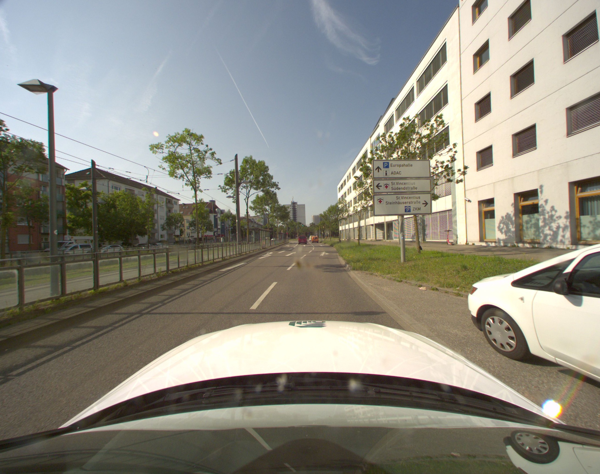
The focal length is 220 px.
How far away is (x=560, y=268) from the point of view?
7.06 ft

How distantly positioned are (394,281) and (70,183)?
65.6 meters

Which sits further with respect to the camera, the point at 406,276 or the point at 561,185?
the point at 561,185

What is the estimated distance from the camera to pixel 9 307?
12.5 feet

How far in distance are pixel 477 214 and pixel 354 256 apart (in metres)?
9.69

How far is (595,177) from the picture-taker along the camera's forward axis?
9.76 meters

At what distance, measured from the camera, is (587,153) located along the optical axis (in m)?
9.90

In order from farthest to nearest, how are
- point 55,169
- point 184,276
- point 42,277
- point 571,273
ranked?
point 42,277
point 184,276
point 55,169
point 571,273

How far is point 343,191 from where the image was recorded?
66938 millimetres

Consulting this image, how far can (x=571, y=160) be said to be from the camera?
10.5m

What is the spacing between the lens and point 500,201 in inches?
564

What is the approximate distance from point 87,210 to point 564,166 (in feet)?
188

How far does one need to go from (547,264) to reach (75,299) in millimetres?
7855

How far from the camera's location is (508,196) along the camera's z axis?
1376 cm

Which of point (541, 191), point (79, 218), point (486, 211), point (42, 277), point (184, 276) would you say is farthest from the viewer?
point (79, 218)

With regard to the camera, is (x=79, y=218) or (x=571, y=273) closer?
(x=571, y=273)

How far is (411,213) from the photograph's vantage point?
10295 mm

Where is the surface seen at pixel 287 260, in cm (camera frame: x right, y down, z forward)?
(-115, 164, 1523)

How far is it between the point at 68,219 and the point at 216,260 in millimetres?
47386

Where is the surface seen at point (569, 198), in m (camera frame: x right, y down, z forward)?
(12.63, -1.76, 10.70)

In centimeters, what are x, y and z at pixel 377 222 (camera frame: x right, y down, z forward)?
(1252, -227, 3809)

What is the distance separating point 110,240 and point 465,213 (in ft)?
185

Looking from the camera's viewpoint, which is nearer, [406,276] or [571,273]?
[571,273]
